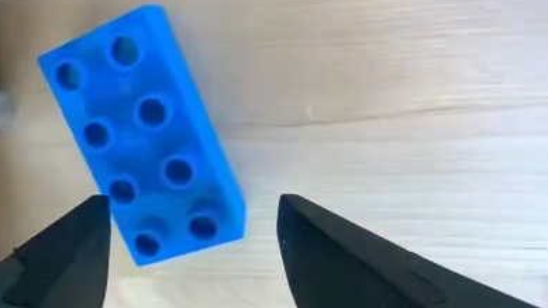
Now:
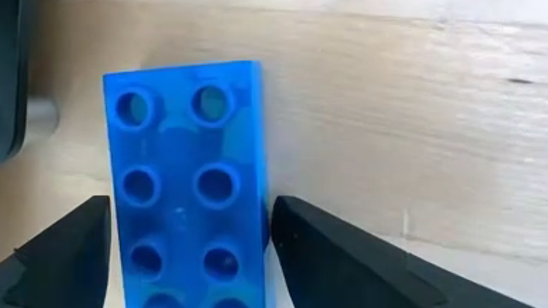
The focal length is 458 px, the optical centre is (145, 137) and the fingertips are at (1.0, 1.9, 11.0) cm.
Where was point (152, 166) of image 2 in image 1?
[100, 116]
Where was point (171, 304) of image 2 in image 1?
[155, 221]
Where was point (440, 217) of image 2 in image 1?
[333, 100]
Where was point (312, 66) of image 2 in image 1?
[205, 4]
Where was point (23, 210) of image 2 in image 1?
[6, 186]
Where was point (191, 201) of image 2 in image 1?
[138, 131]
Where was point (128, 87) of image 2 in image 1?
[60, 60]
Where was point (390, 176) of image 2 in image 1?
[288, 77]
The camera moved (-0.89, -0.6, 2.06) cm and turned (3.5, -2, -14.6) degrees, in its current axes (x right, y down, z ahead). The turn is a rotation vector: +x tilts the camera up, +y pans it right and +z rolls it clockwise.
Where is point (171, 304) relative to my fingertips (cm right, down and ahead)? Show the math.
In image 1: (155, 221)
Lens distortion: small
Corrected for the turn = (155, 221) rotated by (-3.5, 2, 14.6) degrees = (146, 252)
Parallax in y = 252 - 304 = -52 px
Pixels from centre = 252 - 137 = 115 px
Depth = (focal length * move down - pixels from centre * move ahead) / parallax = (458 * (-0.6) - 115 * 2.06) / (-52) = (-274.8 - 236.9) / (-52) = -511.7 / (-52) = 9.8 cm
Right of the camera = (x - centre x) * depth / focal length = (171 - 145) * 9.8 / 458 = 0.6 cm
Down from the camera = (y - centre y) * depth / focal length = (304 - 137) * 9.8 / 458 = 3.6 cm
Offset = (right, down, depth) - fingertips = (0.6, 3.6, 9.8) - (1.0, 1.9, 11.0) = (-0.4, 1.7, -1.2) cm
Between the fingers? maybe
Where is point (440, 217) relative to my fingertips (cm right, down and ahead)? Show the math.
In image 1: (333, 100)
Lens distortion: small
Corrected for the turn = (333, 100) rotated by (-3.5, 2, 14.6) degrees = (352, 179)
Parallax in x = 352 - 440 = -88 px
Pixels from centre = 352 - 145 = 207 px
Depth = (focal length * move right - pixels from centre * move ahead) / parallax = (458 * (-0.89) - 207 * 2.06) / (-88) = (-407.62 - 426.42) / (-88) = -834.04 / (-88) = 9.5 cm
Right of the camera = (x - centre x) * depth / focal length = (440 - 145) * 9.5 / 458 = 6.1 cm
Down from the camera = (y - centre y) * depth / focal length = (217 - 137) * 9.5 / 458 = 1.7 cm
Offset = (right, down, depth) - fingertips = (6.1, 1.7, 9.5) - (1.0, 1.9, 11.0) = (5.1, -0.2, -1.5) cm
Between the fingers? no
